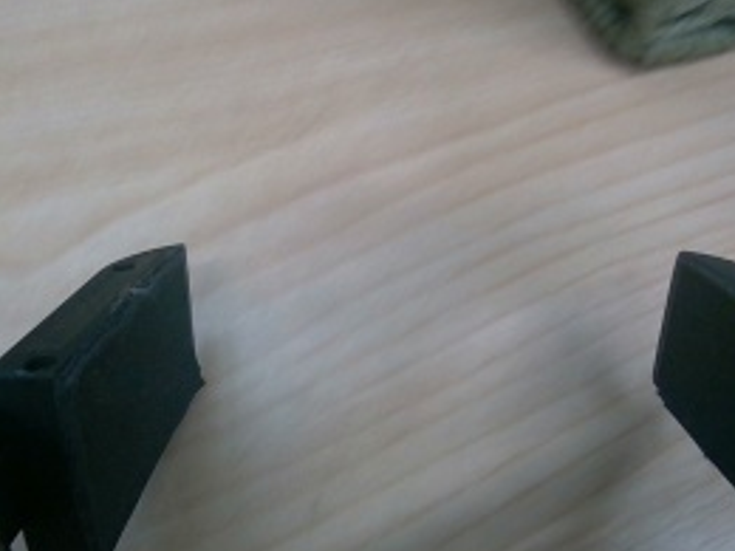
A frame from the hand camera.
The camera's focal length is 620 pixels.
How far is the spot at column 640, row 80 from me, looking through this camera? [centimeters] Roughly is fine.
I'd say 14 centimeters.
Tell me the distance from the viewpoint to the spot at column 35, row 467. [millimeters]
That's 62 millimeters.
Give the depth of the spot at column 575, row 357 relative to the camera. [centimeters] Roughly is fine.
I'd say 11 centimeters.
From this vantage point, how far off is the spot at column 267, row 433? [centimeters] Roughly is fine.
Maybe 10 centimeters.
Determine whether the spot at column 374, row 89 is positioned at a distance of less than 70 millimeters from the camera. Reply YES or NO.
NO
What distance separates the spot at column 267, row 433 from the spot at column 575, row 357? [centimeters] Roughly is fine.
Somewhere around 5 centimeters.
